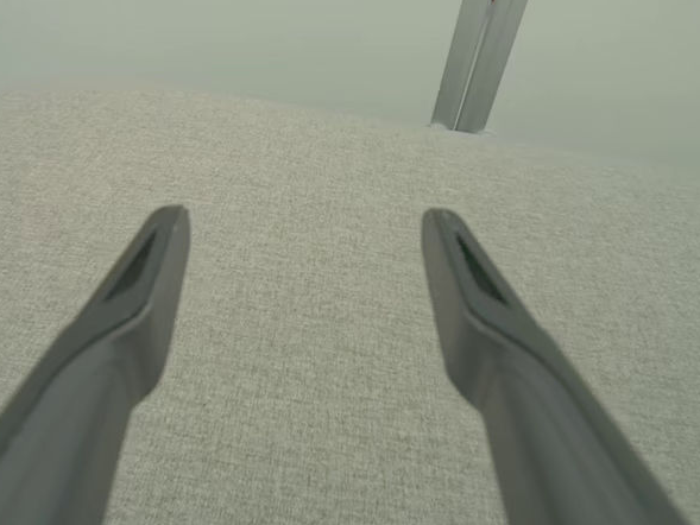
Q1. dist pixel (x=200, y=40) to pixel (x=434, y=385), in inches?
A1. roughly 24.5 inches

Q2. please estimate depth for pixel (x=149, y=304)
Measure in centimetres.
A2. roughly 7.8 centimetres

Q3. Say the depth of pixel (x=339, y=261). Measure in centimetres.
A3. roughly 29.9 centimetres

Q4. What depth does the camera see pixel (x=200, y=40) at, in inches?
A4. roughly 28.3 inches

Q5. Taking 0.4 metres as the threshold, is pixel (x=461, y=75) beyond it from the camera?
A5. yes

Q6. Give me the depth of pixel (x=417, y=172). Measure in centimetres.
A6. roughly 38.9 centimetres

